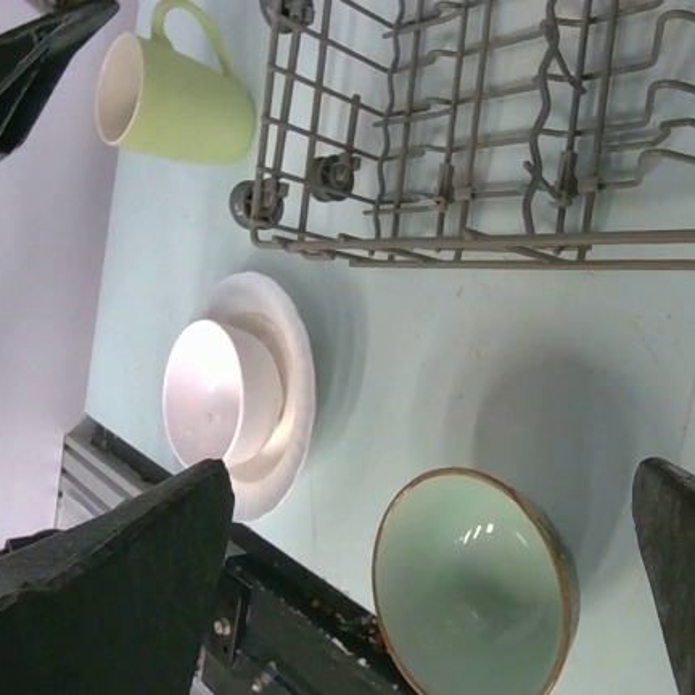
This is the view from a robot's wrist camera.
end effector lateral offset to the white bowl near <219, 386>:
left 6.4 inches
the pale green bowl near <475, 579> left/right from fingers:
right 1.0 inches
gripper advance to level with the round white plate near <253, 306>:
11.4 inches
fingertip plane to the pale green bowl near <475, 579>:
3.1 inches
the round white plate lateral side vs the fingertips:
left
end effector advance needed to reach the white bowl near <219, 386>:
10.1 inches
